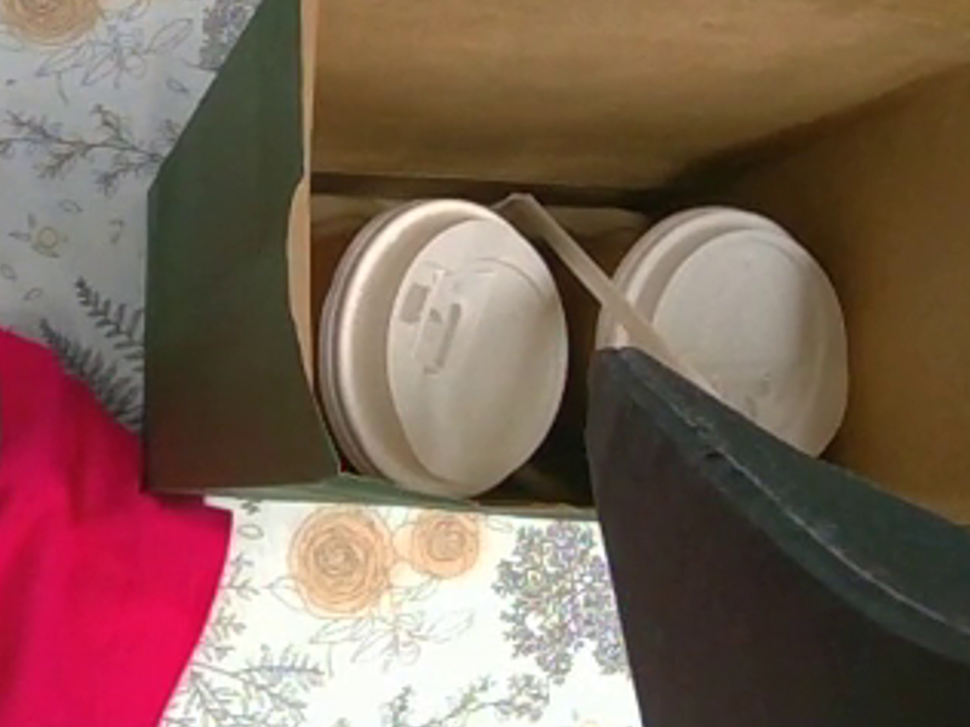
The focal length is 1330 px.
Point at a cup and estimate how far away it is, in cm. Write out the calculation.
Location: (440, 308)
Opposite edges: (442, 200), (442, 495)
Size in the image = 495 - 200 = 295 px
Real size ≈ 8.4 cm
Distance = focal length * real size / size in the image = 1330 * 8.4 / 295 = 37.9 cm
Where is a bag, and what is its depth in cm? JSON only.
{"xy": [937, 84], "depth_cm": 37.0}
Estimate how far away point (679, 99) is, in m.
0.387
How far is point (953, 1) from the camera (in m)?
0.315
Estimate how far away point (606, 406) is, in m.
0.141
